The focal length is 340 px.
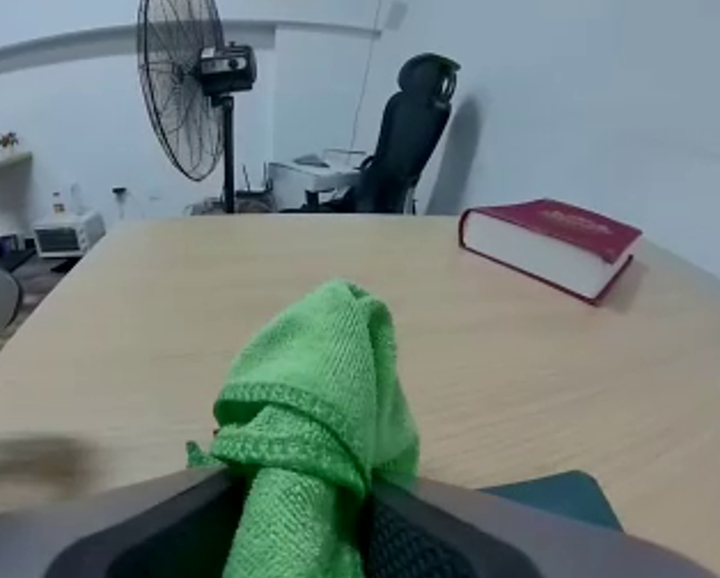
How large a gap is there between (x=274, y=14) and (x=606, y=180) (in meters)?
1.989

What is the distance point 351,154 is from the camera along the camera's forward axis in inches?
87.70

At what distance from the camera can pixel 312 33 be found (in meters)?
1.870

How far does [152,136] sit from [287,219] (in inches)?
84.15

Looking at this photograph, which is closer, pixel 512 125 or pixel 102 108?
pixel 512 125

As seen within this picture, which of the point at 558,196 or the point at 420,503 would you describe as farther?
the point at 558,196

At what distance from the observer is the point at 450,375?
21.1 centimetres

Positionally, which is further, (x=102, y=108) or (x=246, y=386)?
(x=102, y=108)

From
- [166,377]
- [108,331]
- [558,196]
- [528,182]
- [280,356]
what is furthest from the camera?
[528,182]

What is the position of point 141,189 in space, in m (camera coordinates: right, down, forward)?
(-1.490, -0.712, 2.075)

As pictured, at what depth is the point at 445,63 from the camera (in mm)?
1160

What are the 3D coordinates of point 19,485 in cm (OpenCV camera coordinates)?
(-14.3, 8.5, 9.4)

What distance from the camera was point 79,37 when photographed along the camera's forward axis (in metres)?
1.499

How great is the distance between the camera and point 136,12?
59.39 inches

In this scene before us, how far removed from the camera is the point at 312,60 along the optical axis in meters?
1.949

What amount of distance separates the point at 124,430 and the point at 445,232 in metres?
0.434

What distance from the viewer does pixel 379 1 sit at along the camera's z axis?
1.844 meters

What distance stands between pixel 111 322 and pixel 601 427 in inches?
12.79

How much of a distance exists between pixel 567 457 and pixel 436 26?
1.943 m

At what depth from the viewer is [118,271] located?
0.912 ft

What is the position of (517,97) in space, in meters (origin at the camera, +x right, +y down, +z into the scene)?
(0.567, -0.667, 1.128)

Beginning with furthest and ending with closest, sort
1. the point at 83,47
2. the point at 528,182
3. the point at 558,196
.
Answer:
the point at 83,47
the point at 528,182
the point at 558,196

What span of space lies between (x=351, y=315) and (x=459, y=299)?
21.5cm
